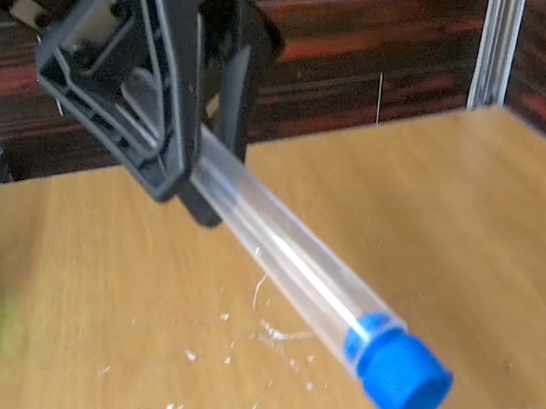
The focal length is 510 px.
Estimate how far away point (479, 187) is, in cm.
63.4
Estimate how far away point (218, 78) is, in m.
0.195
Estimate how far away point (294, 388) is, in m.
0.399
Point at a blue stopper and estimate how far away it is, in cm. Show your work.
Position in the image: (402, 375)
Edges: (367, 393), (421, 342)
Size in the image = sqrt((421 - 367)**2 + (393 - 342)**2) = 74 px
Actual size ~ 1.5 cm
Depth = focal length * actual size / size in the image = 510 * 1.5 / 74 = 10.3 cm
